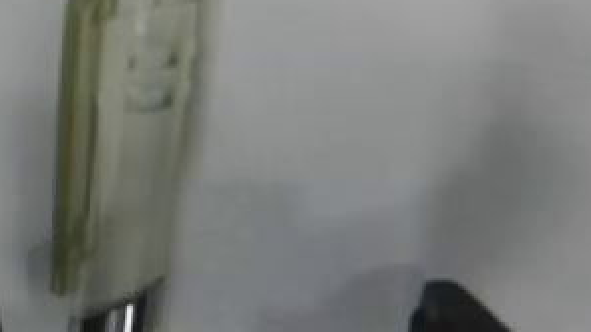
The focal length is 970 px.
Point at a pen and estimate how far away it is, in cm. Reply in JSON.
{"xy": [126, 269], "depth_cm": 12.0}
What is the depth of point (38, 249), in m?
0.130
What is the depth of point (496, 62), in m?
0.115
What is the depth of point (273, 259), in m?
0.127
